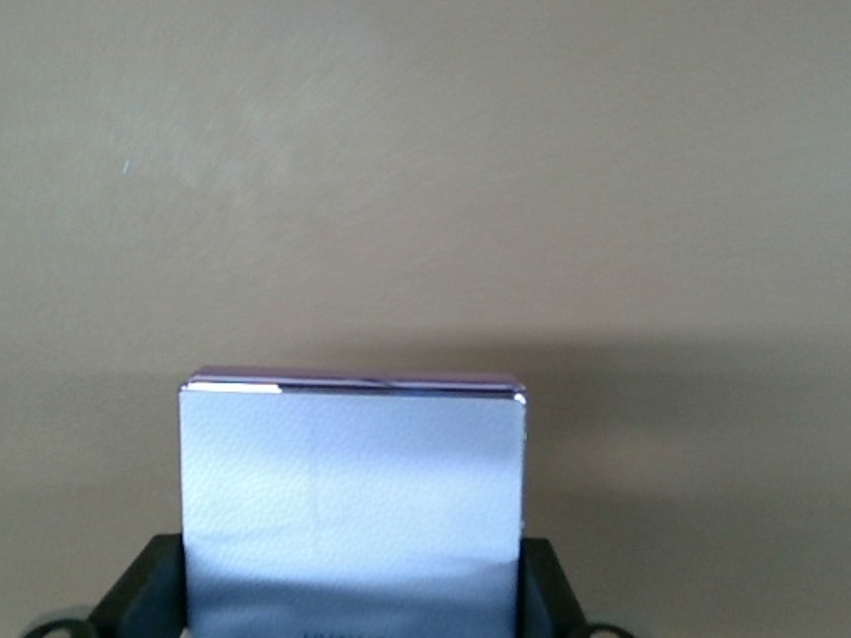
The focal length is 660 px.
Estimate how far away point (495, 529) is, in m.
0.134
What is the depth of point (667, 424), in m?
0.216
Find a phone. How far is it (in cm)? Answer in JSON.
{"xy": [353, 500], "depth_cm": 13.4}
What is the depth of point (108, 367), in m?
0.217
